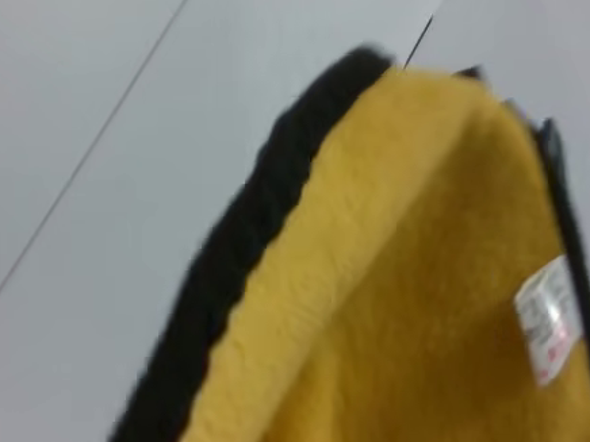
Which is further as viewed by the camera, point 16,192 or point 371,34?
point 371,34

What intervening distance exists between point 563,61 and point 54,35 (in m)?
0.66

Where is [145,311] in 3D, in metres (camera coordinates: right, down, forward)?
(-0.128, 0.078, 0.700)

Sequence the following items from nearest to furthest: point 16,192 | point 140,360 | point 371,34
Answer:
point 16,192 < point 140,360 < point 371,34

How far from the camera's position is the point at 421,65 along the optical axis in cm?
102.3

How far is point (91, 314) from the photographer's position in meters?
0.64

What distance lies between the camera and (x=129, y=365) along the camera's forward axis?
2.301ft

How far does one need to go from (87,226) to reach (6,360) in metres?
0.11

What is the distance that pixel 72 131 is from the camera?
568 mm

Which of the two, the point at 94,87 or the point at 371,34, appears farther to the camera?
the point at 371,34

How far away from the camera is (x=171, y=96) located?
0.65m

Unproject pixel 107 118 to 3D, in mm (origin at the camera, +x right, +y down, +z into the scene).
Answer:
(-136, -75, 595)

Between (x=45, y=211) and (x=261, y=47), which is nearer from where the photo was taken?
(x=45, y=211)

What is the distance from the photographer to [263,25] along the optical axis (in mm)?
735

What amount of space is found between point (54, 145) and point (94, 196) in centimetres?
6.0

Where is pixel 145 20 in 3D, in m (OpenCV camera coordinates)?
(-0.109, -0.146, 0.602)

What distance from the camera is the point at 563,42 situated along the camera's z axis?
1003 mm

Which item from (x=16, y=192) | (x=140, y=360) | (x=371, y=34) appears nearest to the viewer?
(x=16, y=192)

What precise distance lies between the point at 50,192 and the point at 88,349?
14.8 cm

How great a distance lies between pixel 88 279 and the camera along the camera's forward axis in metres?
0.62

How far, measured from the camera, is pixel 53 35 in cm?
53.1

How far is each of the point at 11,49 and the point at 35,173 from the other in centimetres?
8.7

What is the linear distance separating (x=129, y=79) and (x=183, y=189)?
0.13 meters
